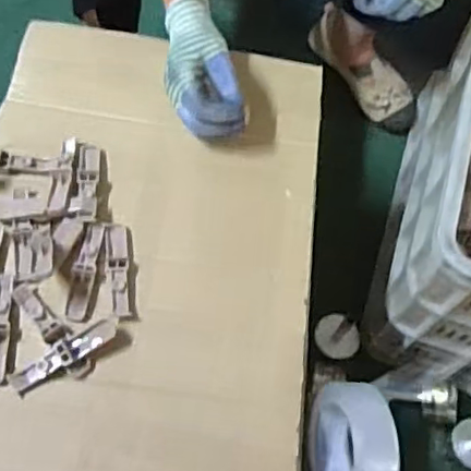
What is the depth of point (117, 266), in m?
0.600
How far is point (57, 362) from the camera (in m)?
0.550
